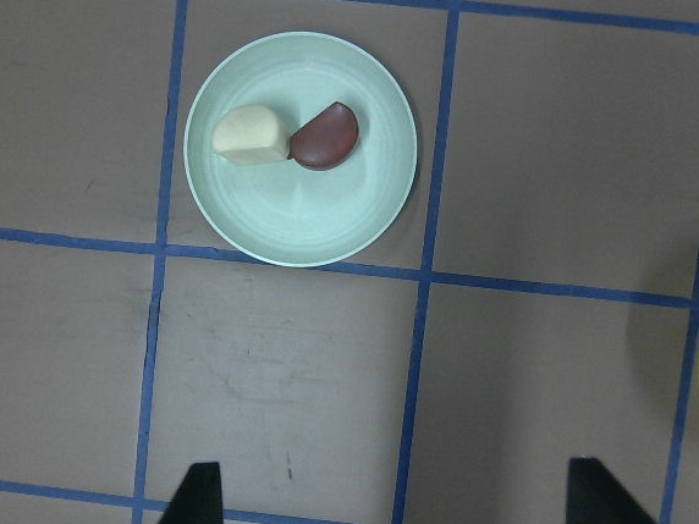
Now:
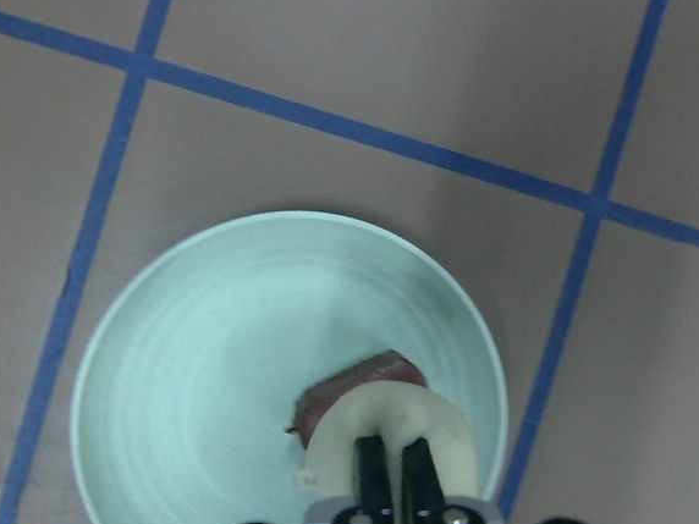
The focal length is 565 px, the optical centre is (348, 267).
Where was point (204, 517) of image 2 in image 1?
[263, 219]
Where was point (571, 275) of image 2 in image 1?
[447, 48]
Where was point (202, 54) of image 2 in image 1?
out of view
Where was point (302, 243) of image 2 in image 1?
[287, 55]
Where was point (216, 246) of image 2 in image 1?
[241, 63]
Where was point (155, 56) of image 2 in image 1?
out of view
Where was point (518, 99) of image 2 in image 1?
out of view
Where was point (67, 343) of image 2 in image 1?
[175, 138]
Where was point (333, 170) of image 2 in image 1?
[298, 15]
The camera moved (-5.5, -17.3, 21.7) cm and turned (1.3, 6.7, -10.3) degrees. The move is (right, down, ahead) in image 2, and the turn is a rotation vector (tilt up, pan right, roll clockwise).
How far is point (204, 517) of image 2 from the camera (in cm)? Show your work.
In image 1: (263, 219)
Lens distortion: small
Corrected for the turn = (263, 219) rotated by (-1.3, -6.7, 10.3) degrees = (204, 210)
Shift in y = 210 - 517 = -307 px
Pixels from centre = 210 - 267 = -57 px
Depth = (focal length × move down - pixels from centre × move ahead) / shift = (565 × (-17.3) - (-57) × 21.7) / (-307) = (-9774.5 - (-1236.9)) / (-307) = -8537.6 / (-307) = 27.8 cm
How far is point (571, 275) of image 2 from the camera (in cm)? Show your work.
In image 1: (447, 48)
Lens distortion: small
Corrected for the turn = (447, 48) rotated by (-1.3, -6.7, 10.3) degrees = (415, 81)
Shift in y = 81 - 275 = -194 px
Pixels from centre = 81 - 267 = -186 px
Depth = (focal length × move down - pixels from centre × move ahead) / shift = (565 × (-17.3) - (-186) × 21.7) / (-194) = (-9774.5 - (-4036.2)) / (-194) = -5738.3 / (-194) = 29.6 cm
